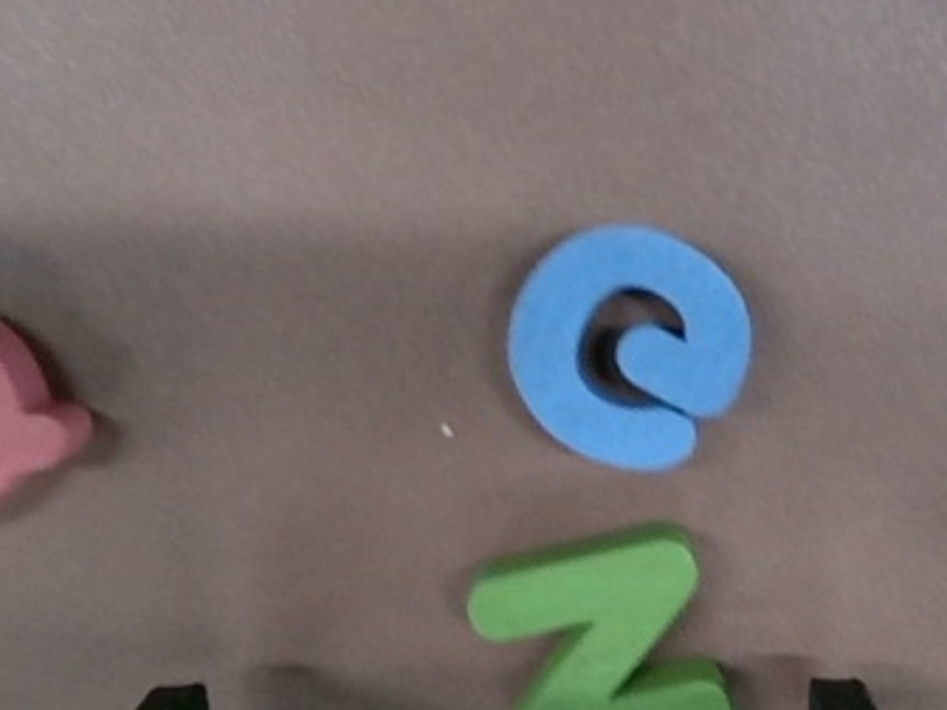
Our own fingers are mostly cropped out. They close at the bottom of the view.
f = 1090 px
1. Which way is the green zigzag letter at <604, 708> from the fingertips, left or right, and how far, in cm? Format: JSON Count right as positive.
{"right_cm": 1.4}
